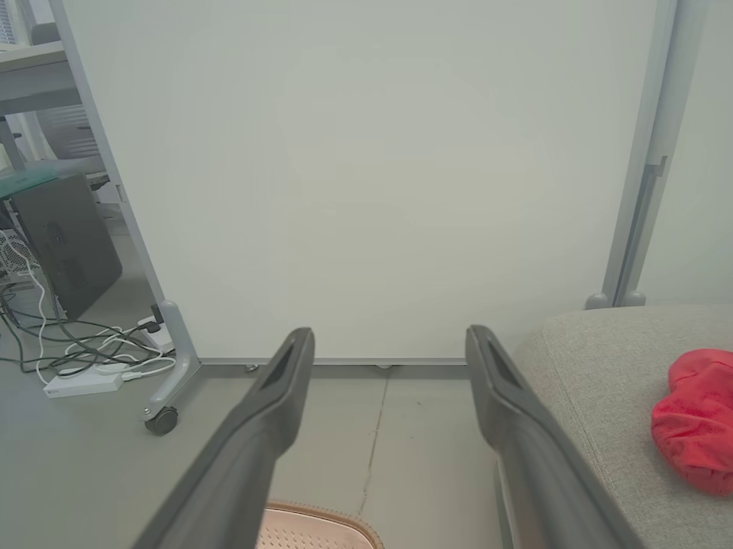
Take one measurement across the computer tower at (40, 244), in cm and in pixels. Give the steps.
Actual size ≈ 45.0 cm
Endpoints: (18, 191), (71, 319)
Size in the image = √((71 - 18)² + (319 - 191)²) = 139 px
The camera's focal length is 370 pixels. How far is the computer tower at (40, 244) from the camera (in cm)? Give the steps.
Distance = focal length × actual size / size in the image = 370 × 45.0 / 139 = 119.8 cm
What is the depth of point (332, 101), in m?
0.635
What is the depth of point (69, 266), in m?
1.366
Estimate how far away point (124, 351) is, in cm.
111.7
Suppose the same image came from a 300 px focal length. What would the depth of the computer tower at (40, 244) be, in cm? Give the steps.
Distance = focal length × actual size / size in the image = 300 × 45.0 / 139 = 97.1 cm
